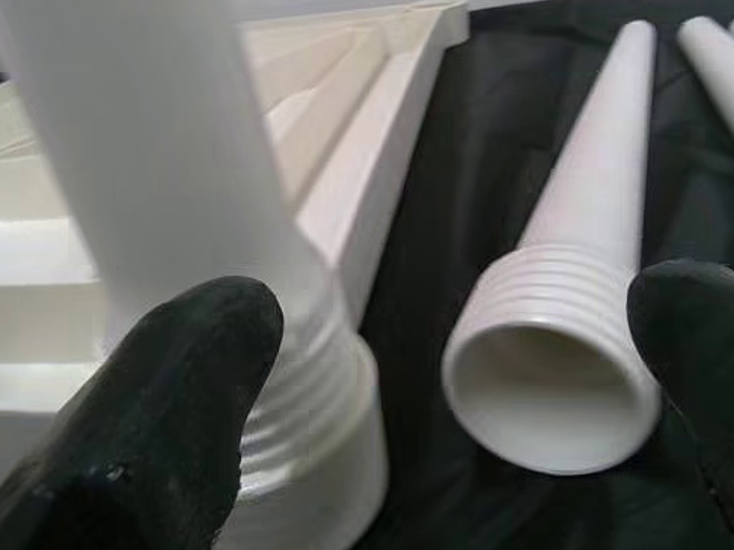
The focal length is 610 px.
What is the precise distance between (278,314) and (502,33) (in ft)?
1.362

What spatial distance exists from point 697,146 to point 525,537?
20.7 cm

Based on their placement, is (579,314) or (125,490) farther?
(579,314)

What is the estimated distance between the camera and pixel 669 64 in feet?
1.143

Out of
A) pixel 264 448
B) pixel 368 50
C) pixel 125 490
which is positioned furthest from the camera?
pixel 368 50

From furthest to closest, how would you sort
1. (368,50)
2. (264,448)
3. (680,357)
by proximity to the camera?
(368,50) > (264,448) > (680,357)

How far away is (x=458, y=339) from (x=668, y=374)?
5.7 cm

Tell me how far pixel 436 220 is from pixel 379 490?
0.431 feet

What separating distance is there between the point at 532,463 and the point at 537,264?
4.7cm

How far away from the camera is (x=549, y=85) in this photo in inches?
13.89

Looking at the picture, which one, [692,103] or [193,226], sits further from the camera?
[692,103]

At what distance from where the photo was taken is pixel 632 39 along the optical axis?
35.8 cm

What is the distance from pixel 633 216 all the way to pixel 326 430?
0.407 ft

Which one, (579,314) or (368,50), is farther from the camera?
(368,50)

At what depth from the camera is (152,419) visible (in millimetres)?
65

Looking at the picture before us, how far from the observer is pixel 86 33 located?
86 mm

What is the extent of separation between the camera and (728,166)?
0.241 meters

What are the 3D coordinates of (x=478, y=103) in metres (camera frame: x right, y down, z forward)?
(0.065, -0.101, 0.348)

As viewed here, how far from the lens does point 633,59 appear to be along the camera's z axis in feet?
1.074

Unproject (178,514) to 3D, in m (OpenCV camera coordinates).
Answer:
(-0.020, 0.025, 0.067)

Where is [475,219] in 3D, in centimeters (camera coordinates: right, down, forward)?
(4.4, -2.3, 24.4)

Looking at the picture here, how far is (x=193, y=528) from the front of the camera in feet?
0.228

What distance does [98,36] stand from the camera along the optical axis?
0.283ft
